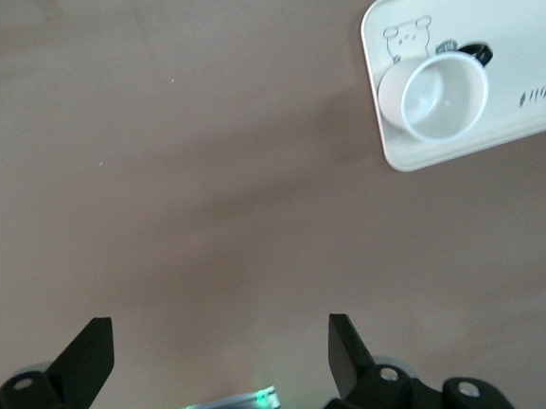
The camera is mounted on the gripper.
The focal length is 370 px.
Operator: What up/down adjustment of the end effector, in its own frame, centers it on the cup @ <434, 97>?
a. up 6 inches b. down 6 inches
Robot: a. up 6 inches
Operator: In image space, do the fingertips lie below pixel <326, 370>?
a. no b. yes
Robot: a. no
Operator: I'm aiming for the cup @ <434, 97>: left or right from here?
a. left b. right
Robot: b. right
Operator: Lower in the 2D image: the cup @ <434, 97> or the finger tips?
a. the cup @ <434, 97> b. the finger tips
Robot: b. the finger tips
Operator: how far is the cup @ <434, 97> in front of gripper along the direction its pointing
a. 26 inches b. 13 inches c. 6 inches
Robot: b. 13 inches
